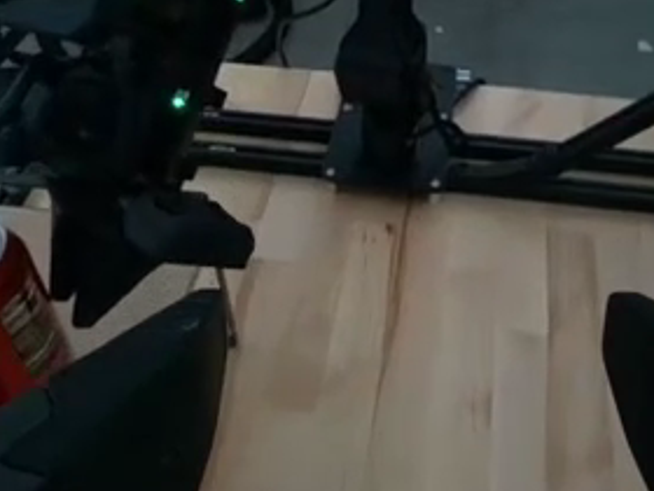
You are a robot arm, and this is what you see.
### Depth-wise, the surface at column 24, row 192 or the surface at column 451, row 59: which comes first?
the surface at column 24, row 192

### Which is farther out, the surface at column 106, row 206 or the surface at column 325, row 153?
the surface at column 325, row 153

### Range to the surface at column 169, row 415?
84 mm

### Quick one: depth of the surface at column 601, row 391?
614 mm

